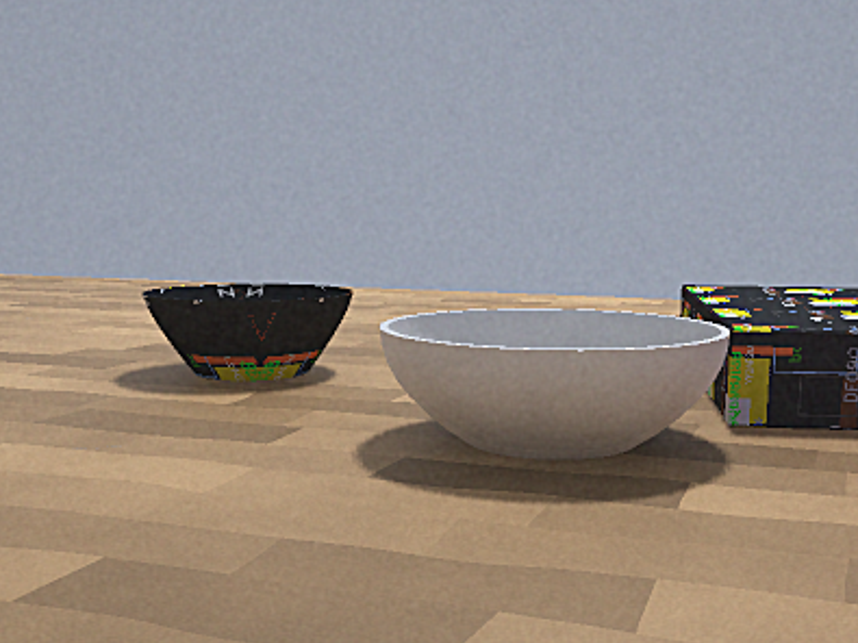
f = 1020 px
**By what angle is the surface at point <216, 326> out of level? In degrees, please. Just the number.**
63

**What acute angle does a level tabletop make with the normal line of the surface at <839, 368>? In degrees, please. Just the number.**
0

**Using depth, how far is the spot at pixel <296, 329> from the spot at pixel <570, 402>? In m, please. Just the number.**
0.16

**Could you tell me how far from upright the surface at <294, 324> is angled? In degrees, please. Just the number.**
27

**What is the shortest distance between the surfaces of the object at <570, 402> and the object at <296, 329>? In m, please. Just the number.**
0.07

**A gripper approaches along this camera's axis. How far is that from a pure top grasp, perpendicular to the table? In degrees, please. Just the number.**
84

